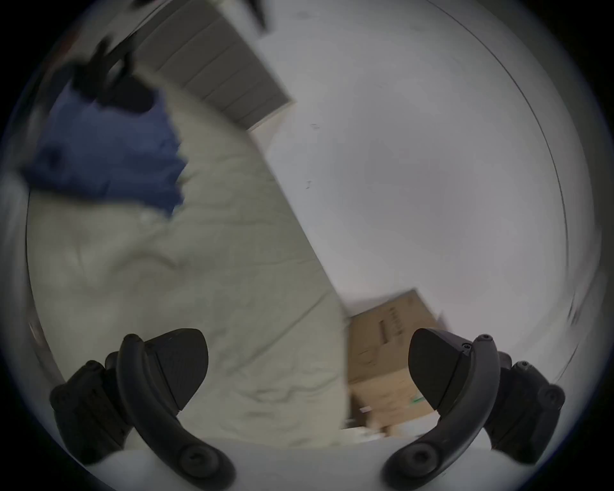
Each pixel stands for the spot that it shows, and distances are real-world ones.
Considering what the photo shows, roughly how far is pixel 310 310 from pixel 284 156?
0.956 meters

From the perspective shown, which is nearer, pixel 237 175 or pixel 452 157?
pixel 237 175

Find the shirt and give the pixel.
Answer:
(110, 160)

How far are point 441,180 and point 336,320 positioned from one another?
1061 millimetres

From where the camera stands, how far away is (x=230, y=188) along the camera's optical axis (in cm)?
57.8

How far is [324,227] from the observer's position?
112.7 cm

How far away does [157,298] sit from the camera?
8.89 inches

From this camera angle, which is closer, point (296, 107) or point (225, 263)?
point (225, 263)

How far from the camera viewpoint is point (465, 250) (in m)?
0.913

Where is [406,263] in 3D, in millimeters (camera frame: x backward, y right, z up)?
(-1044, 638, -115)

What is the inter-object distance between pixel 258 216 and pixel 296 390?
605mm

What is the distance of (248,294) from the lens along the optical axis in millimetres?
444

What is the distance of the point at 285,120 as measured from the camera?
3.457 ft

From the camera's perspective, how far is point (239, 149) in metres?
0.790

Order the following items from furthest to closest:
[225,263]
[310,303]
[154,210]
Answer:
[310,303] > [225,263] > [154,210]

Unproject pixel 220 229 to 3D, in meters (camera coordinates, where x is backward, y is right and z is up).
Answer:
(-0.453, -0.232, 0.043)

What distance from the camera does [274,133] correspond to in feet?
3.569

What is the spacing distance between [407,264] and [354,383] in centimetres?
77.1
